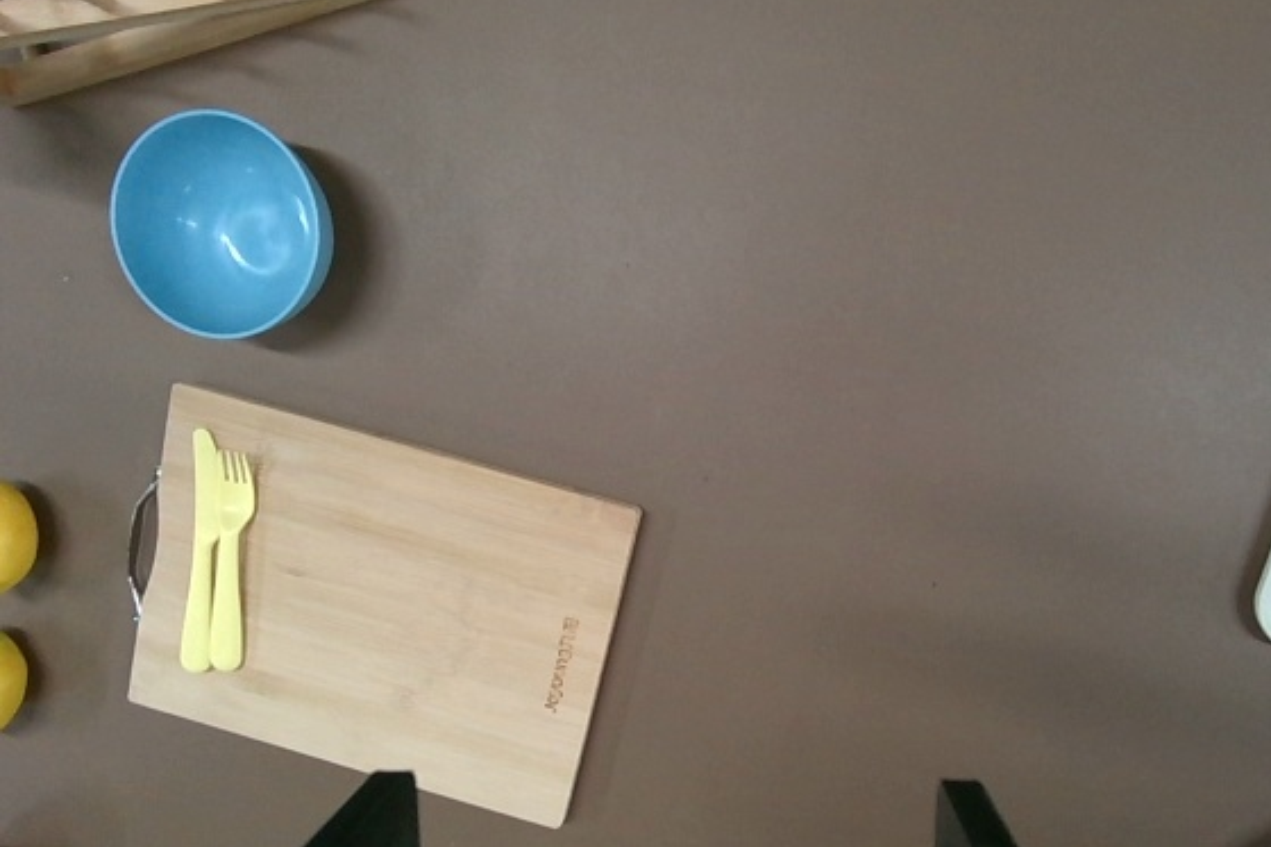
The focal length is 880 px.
Q1. Edge to edge, how wide is the cutting board at [432, 598]? Tell me briefly.
A1. From the image, the width of the cutting board at [432, 598] is estimated at 13 in.

Q2. Find the distance between the cutting board at [432, 598] and the camera. Tell me briefly.
A2. The z-distance from the camera to the cutting board at [432, 598] is 24 in.

